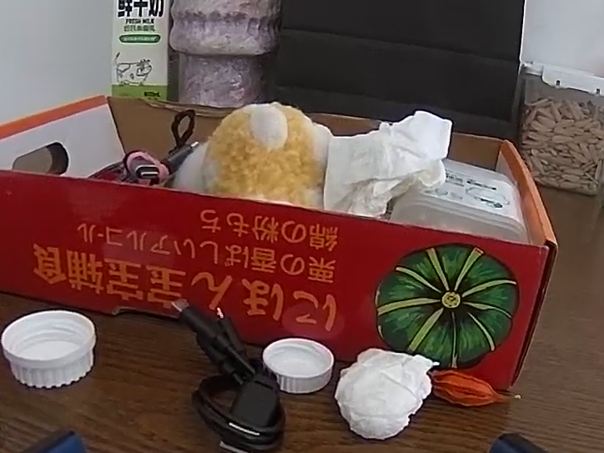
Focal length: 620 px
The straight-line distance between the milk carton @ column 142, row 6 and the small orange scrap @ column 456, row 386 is 0.63 m.
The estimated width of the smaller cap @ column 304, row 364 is 0.03 m.
